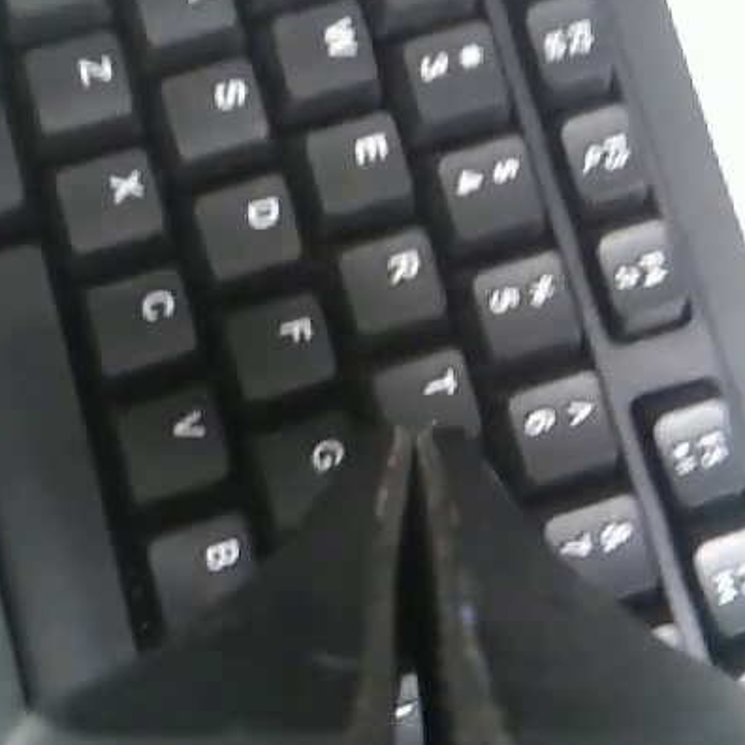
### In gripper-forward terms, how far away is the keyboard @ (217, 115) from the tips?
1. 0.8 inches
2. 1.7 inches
2. 1.7 inches

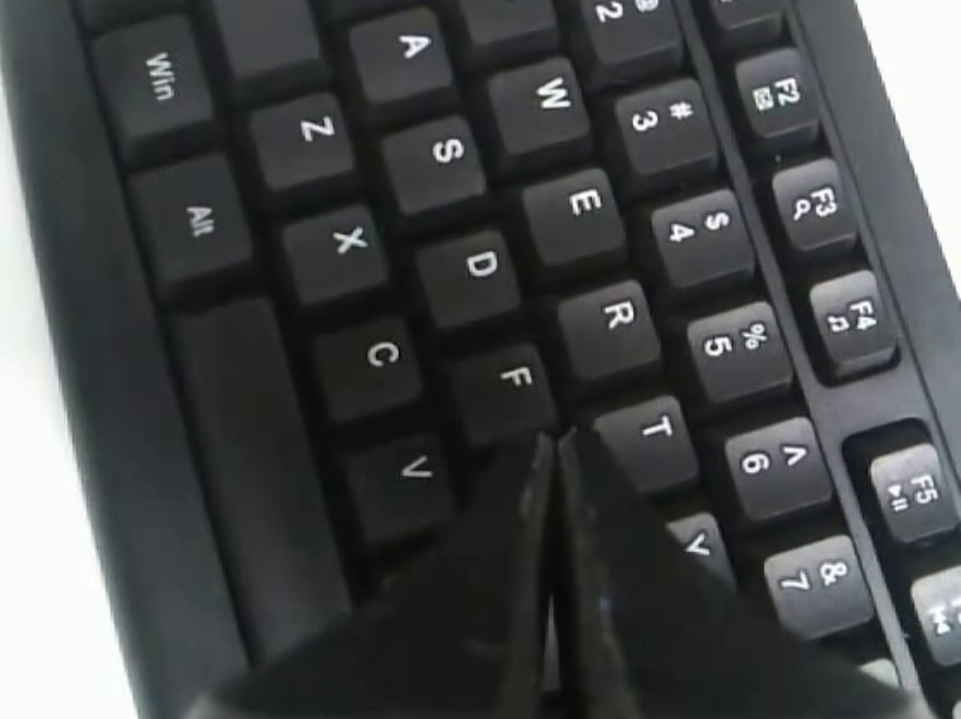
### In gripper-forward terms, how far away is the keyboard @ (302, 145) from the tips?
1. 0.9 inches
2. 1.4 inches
2. 1.4 inches

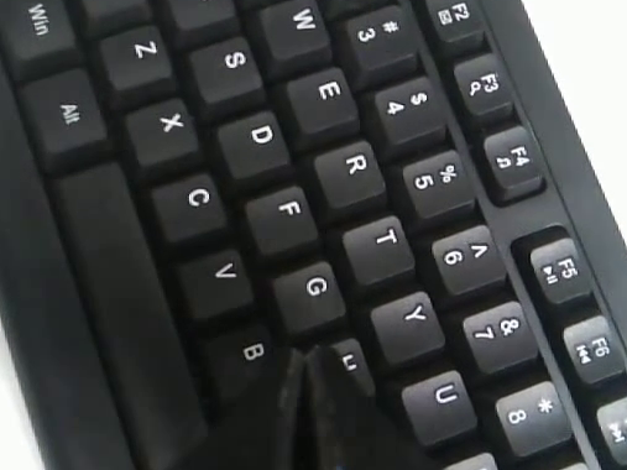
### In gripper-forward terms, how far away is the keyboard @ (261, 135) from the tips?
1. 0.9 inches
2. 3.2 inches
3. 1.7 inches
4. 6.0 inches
3. 1.7 inches

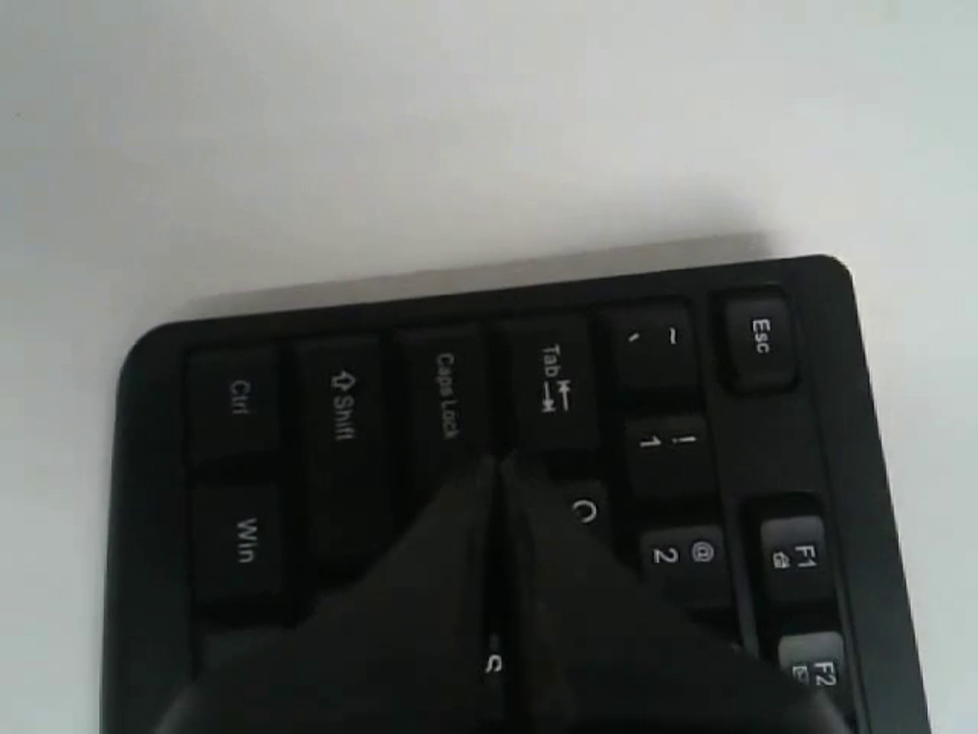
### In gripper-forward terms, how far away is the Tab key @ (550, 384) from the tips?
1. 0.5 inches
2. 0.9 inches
2. 0.9 inches

